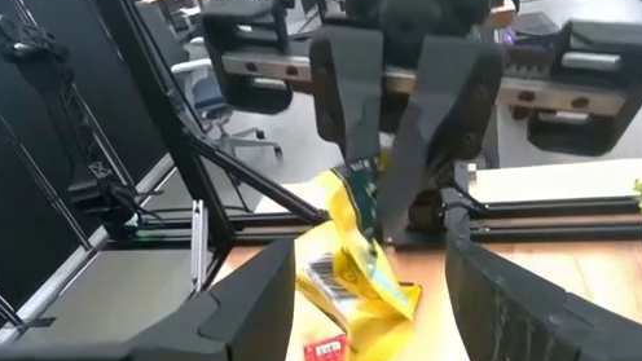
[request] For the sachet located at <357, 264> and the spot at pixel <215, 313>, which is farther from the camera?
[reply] The sachet located at <357, 264>.
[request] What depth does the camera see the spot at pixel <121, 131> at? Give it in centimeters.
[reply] 303.3 cm.
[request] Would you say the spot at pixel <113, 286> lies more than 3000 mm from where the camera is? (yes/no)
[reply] No.
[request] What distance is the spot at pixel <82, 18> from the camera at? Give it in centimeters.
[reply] 273.5 cm.
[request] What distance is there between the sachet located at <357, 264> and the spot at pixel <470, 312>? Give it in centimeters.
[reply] 3.4 cm.
